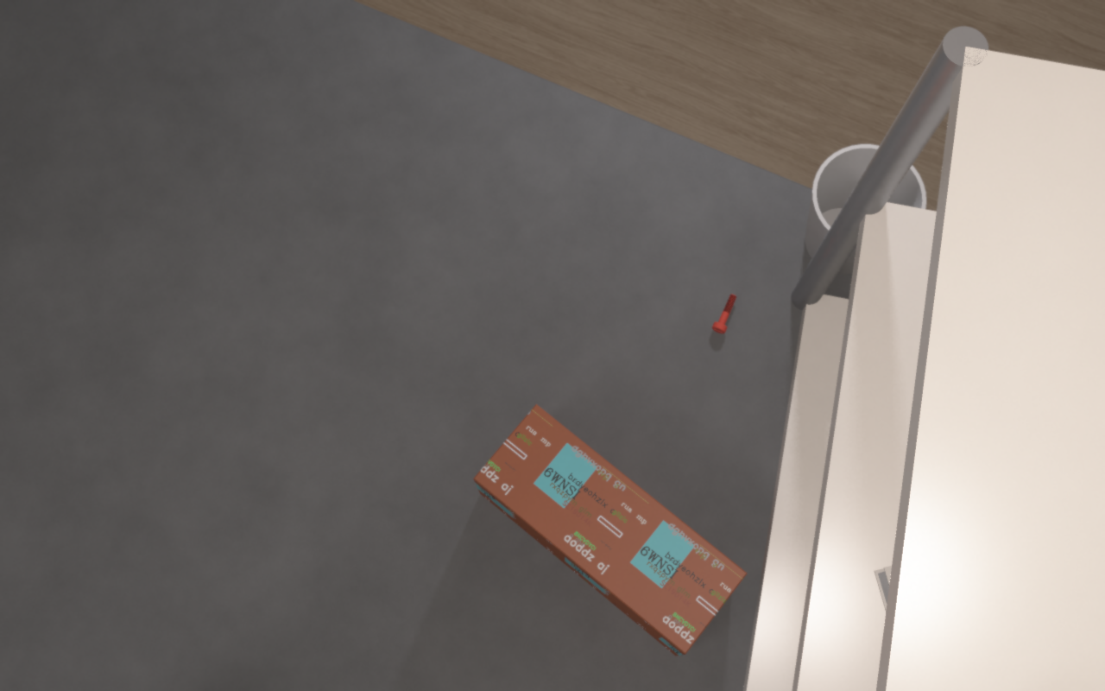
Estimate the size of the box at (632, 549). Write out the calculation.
True size ≈ 18.8 cm
Edges: (503, 442), (713, 616)
Size in the image = √((713 − 503)² + (616 − 442)²) = 273 px
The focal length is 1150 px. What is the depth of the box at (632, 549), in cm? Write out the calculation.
Distance = focal length × true size ÷ size in the image = 1150 × 18.8 ÷ 273 = 79.2 cm
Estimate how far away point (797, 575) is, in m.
0.848
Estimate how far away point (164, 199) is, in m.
0.951
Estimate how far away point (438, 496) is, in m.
0.882
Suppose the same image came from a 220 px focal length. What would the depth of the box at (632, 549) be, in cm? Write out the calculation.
Distance = focal length × true size ÷ size in the image = 220 × 18.8 ÷ 273 = 15.2 cm
